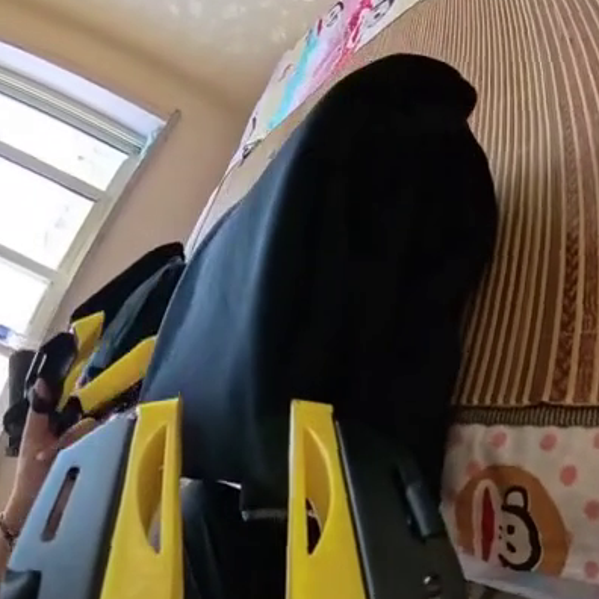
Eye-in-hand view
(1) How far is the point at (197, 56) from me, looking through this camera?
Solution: 1949 mm.
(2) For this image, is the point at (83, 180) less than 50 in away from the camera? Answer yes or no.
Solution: No.
